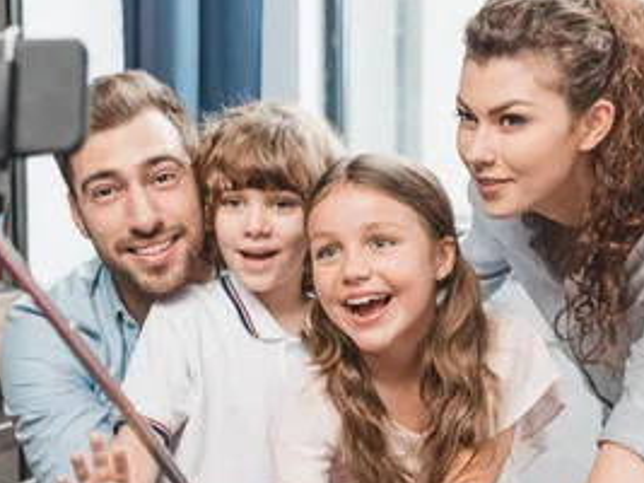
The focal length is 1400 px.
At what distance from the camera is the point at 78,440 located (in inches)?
61.2

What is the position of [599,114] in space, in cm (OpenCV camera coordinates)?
(30, -14, 152)

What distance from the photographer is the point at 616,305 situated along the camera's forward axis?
5.18 feet

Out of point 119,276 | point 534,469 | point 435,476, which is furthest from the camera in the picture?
point 534,469

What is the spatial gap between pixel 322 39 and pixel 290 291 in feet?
6.43

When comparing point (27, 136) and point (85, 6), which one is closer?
point (27, 136)

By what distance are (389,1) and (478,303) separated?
2094 mm

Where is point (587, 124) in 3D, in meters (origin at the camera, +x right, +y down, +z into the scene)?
(0.28, -0.12, 1.52)

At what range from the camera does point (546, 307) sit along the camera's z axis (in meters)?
1.80

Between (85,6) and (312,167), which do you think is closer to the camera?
(312,167)

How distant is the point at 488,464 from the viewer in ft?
4.64

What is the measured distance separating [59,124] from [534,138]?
34.6 inches

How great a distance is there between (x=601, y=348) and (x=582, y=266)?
13 cm

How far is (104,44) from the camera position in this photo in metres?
3.39

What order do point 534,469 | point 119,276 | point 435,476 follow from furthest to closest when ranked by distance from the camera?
point 534,469 → point 119,276 → point 435,476

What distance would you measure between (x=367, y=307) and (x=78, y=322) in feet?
1.41

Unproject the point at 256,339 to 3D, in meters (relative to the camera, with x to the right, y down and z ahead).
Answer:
(-0.07, 0.11, 1.54)

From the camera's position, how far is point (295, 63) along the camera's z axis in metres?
3.40

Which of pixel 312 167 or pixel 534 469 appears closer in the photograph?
pixel 312 167

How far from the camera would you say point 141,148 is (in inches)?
63.0

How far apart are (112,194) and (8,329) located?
0.73ft

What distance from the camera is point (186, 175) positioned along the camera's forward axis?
5.34 ft

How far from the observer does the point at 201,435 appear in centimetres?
151
